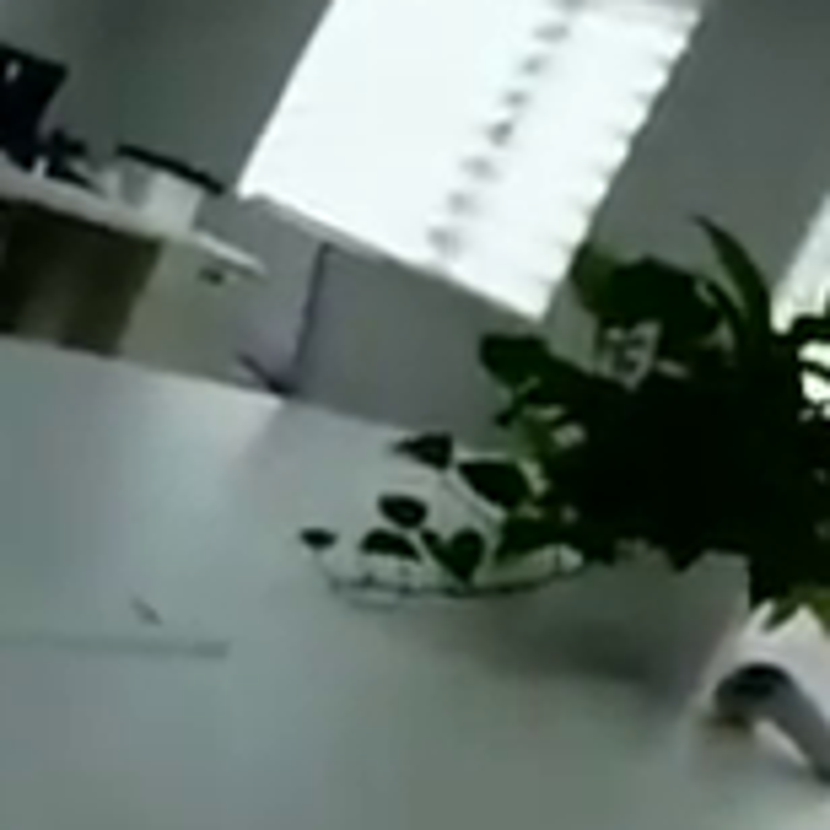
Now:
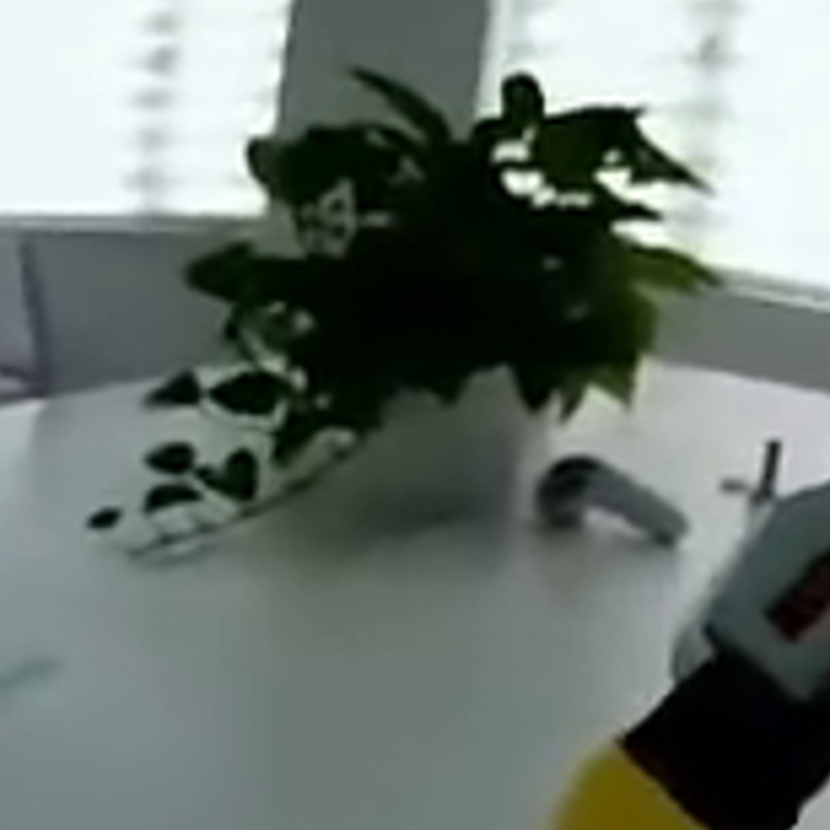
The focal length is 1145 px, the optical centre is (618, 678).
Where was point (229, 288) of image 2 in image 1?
[513, 374]
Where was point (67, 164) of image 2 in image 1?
[377, 193]
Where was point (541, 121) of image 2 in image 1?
out of view
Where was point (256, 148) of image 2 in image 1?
[582, 255]
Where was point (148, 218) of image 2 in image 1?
[432, 275]
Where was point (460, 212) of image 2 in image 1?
[757, 394]
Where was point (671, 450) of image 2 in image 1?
out of view
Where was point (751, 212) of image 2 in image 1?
out of view
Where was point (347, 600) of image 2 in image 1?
[517, 713]
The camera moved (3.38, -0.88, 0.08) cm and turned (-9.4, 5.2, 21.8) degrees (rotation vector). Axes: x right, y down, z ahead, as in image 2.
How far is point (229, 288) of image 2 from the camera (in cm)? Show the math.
In image 1: (513, 374)
Lens distortion: too large to triangulate
Estimated depth ≈ 79.1 cm
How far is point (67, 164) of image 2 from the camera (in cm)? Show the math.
In image 1: (377, 193)
Lens distortion: too large to triangulate
Estimated depth ≈ 310.0 cm
